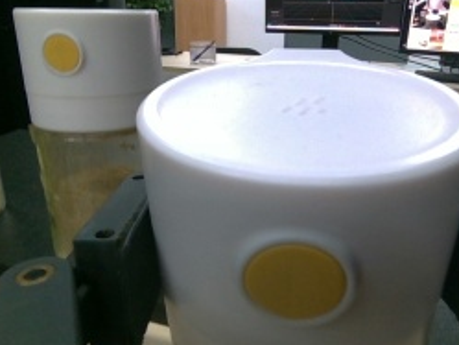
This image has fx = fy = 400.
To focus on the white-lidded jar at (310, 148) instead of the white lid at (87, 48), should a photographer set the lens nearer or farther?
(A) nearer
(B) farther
(A)

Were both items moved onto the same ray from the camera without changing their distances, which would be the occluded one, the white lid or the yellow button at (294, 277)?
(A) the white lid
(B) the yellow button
(A)

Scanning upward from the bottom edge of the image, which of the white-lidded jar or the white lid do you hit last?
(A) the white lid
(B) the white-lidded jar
(A)

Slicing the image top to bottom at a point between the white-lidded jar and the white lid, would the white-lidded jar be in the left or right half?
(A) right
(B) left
(A)

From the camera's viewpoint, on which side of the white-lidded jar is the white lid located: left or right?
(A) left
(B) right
(A)

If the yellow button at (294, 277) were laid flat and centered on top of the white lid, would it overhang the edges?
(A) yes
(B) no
(B)

